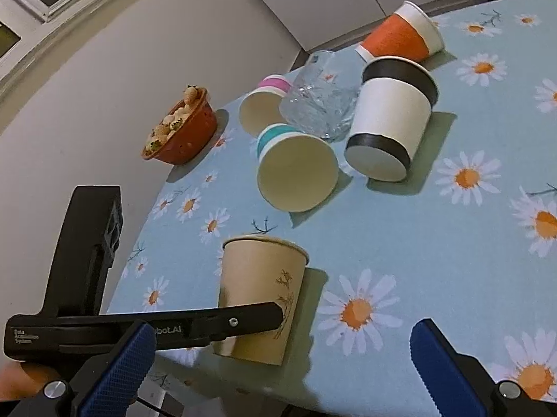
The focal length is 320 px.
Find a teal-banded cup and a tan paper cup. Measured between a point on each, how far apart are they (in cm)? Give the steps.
Teal-banded cup: at (297, 174), depth ~ 28.1 cm
Tan paper cup: at (259, 267), depth ~ 22.0 cm
Difference in the image plane ~ 8.3 cm
Depth difference = 28.1 - 22.0 = 6.1 cm
Distance = sqrt(difference in the image plane**2 + depth difference**2) = sqrt(8.3**2 + 6.1**2) = 10.3 cm
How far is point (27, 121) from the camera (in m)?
0.59
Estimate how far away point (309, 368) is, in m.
0.22
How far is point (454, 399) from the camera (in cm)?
7.3
